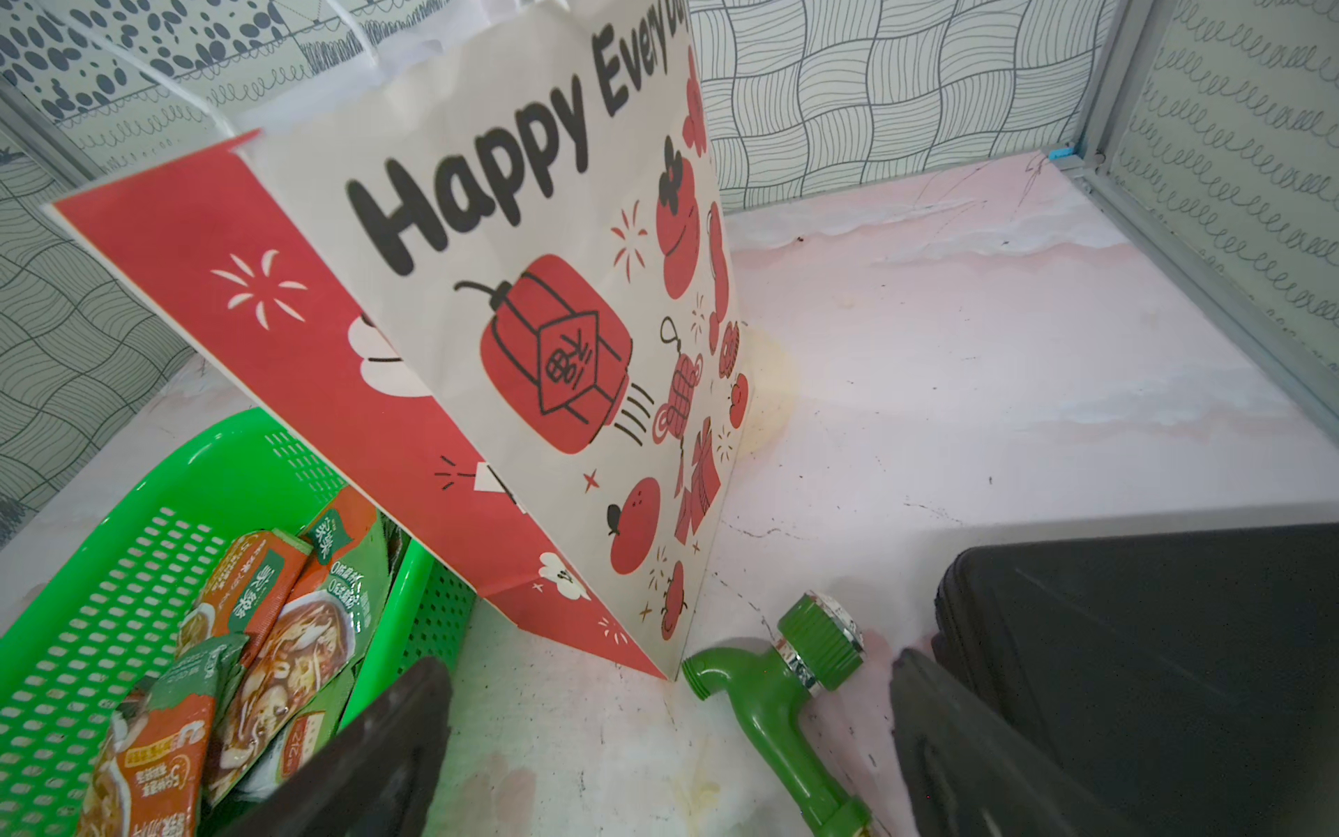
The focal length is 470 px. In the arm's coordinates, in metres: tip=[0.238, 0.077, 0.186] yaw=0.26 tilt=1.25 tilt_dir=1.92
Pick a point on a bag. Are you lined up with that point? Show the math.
Bag: pixel (464, 304)
Where the gripper would land, going straight down: (754, 803)
Offset right in the image: about -0.038 m
Offset up in the image: about 0.063 m
Image right, in the arm's axes = (cos(yaw), sin(yaw)) = (cos(0.26), sin(0.26)) = (0.966, 0.257)
Image up, in the arm's axes = (-sin(yaw), cos(yaw)) = (-0.257, 0.966)
Move = offset right * image right + offset up * image up = -0.038 * (0.966, 0.257) + 0.063 * (-0.257, 0.966) = (-0.053, 0.051) m
New position = tip + move = (0.238, 0.077) + (-0.053, 0.051) = (0.185, 0.128) m
Length of the move = sqrt((-0.053)^2 + 0.051^2) = 0.074 m
Lined up (within 0.02 m)? 0.074 >= 0.02, so no
